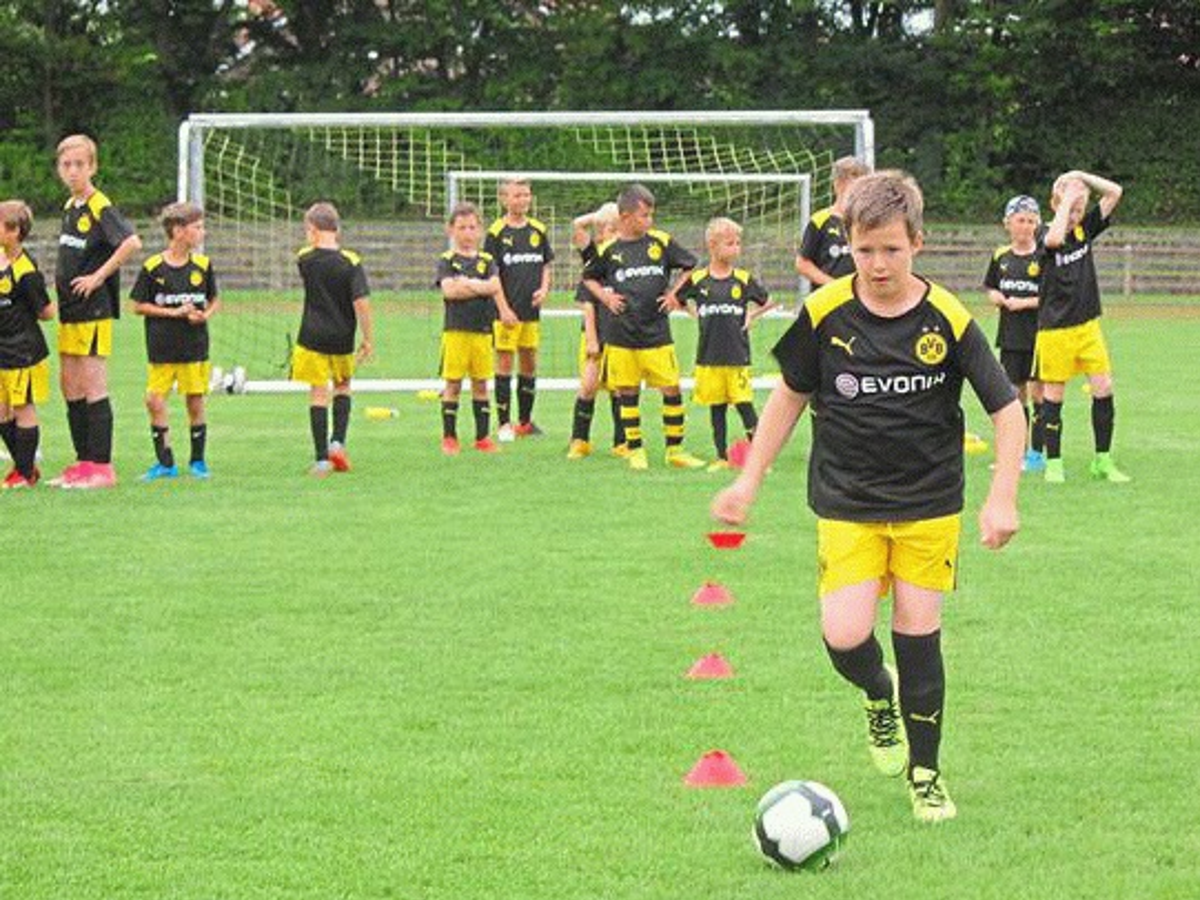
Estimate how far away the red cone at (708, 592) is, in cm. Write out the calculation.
Opposite edges: (691, 598), (731, 598)
True size: about 17.2 cm
Apparent size = 731 - 691 = 40 px
Focal length: about 2170 px
Distance = focal length * true size / apparent size = 2170 * 17.2 / 40 = 933.1 cm
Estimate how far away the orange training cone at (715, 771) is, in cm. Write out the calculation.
Opposite edges: (684, 776), (746, 776)
True size: about 17.8 cm
Apparent size = 746 - 684 = 62 px
Distance = focal length * true size / apparent size = 2170 * 17.8 / 62 = 623.0 cm
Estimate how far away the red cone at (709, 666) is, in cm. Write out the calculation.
Opposite edges: (686, 672), (732, 672)
True size: about 16.3 cm
Apparent size = 732 - 686 = 46 px
Distance = focal length * true size / apparent size = 2170 * 16.3 / 46 = 768.9 cm
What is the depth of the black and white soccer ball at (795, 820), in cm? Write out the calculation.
Opposite edges: (752, 825), (849, 825)
True size: about 24.4 cm
Apparent size = 849 - 752 = 97 px
Distance = focal length * true size / apparent size = 2170 * 24.4 / 97 = 545.9 cm
